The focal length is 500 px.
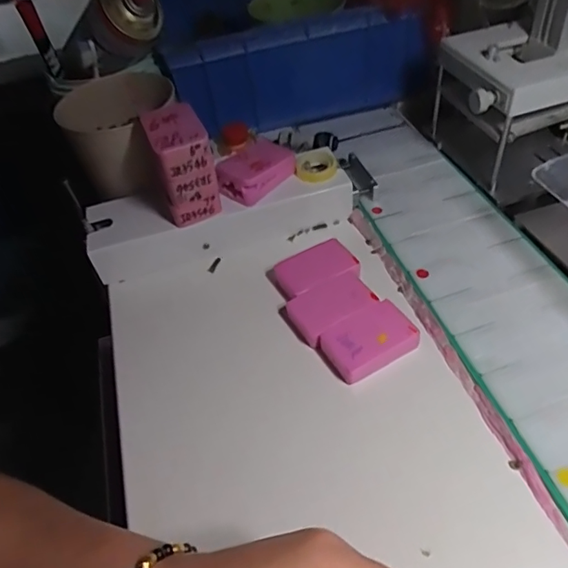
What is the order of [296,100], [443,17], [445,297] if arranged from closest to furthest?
[445,297] → [443,17] → [296,100]

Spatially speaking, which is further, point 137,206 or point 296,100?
point 296,100

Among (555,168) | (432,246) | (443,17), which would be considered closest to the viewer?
(555,168)

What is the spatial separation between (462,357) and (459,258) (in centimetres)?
10.7

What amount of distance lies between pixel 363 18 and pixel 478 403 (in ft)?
1.42

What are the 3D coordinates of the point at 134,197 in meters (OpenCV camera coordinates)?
(-0.149, -0.086, 0.498)

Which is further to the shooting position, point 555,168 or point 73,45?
point 73,45

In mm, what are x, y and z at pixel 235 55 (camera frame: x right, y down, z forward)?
(-54, -256, 560)

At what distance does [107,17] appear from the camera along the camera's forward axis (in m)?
0.47

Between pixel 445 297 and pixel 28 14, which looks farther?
pixel 28 14

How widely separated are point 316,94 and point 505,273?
35.5 centimetres

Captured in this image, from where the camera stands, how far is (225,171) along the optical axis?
46.5 centimetres

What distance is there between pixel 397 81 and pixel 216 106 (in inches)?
9.38

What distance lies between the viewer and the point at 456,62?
0.47 meters

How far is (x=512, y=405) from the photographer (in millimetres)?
348

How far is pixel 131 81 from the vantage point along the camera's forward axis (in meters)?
0.54

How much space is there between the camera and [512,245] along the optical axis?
1.479 ft

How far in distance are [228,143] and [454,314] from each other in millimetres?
307

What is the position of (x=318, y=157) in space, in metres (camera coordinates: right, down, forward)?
(0.035, -0.129, 0.509)

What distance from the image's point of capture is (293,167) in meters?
0.49

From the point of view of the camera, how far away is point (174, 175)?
416 mm

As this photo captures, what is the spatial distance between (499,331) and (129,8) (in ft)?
1.47

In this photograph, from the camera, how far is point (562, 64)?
44.6cm
